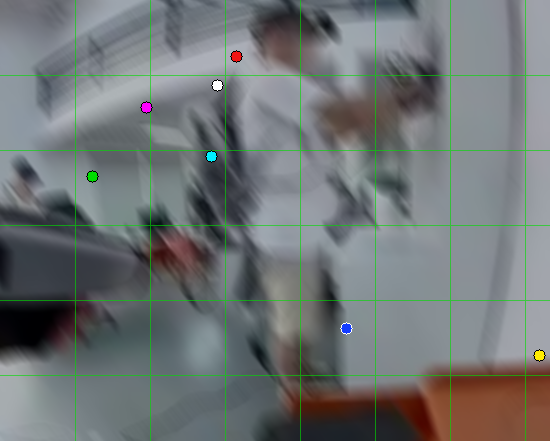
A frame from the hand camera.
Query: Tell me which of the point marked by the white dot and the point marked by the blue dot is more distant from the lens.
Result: the point marked by the white dot
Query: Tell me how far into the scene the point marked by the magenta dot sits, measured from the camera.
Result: 4.19 metres
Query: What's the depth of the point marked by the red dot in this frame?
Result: 3.22 metres
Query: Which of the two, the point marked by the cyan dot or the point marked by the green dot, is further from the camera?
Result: the point marked by the green dot
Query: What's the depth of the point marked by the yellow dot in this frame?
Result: 0.50 metres
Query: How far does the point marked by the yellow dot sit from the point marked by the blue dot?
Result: 0.65 metres
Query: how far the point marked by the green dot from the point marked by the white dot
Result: 2.94 metres
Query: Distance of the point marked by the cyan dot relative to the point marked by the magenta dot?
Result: 3.76 metres
